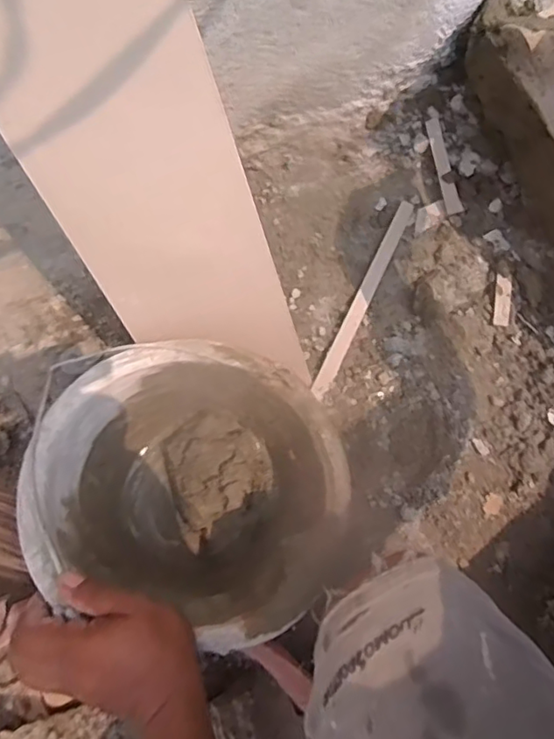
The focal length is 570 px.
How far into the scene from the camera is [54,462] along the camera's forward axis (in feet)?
1.683

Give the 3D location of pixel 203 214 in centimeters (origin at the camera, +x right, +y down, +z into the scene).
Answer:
(-6.0, -13.3, 48.3)

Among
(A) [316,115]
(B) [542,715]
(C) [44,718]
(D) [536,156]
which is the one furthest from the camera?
(A) [316,115]

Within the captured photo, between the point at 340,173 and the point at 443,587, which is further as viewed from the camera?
the point at 340,173

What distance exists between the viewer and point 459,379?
0.659m

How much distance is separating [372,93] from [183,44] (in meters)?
0.374

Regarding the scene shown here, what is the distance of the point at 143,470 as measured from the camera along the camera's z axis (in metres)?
0.649

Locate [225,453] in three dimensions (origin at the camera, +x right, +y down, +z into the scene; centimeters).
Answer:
(-4.7, 8.0, 58.5)

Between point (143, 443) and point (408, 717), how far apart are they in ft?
1.310

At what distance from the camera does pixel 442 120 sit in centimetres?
70.0

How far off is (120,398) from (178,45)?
30.6 centimetres

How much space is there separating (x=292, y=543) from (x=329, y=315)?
0.290m

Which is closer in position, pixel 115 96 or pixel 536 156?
pixel 115 96

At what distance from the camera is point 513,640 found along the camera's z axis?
0.364 meters

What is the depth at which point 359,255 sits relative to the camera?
27.80 inches

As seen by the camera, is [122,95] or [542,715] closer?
[542,715]

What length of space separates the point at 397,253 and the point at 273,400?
0.291m

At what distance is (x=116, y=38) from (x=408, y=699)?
433mm

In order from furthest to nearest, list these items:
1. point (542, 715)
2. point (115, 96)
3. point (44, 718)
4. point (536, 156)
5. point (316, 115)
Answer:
1. point (316, 115)
2. point (536, 156)
3. point (44, 718)
4. point (115, 96)
5. point (542, 715)

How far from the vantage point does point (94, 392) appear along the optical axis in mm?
514

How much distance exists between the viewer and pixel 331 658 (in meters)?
0.364

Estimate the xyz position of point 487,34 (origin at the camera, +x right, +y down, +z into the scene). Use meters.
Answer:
(0.229, -0.366, 0.567)

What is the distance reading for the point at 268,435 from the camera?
1.993 feet
